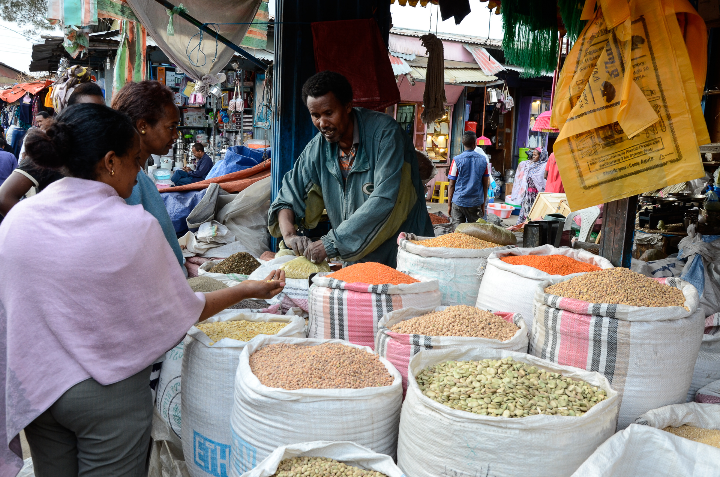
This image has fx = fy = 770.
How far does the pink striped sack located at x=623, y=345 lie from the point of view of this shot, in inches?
91.0

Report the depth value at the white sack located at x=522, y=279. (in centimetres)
270.9

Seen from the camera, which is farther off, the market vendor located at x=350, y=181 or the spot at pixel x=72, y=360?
market vendor located at x=350, y=181

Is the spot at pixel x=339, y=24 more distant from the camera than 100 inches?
Yes.

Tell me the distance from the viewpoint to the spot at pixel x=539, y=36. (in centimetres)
357.2

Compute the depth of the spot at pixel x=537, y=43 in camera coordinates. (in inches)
141.0

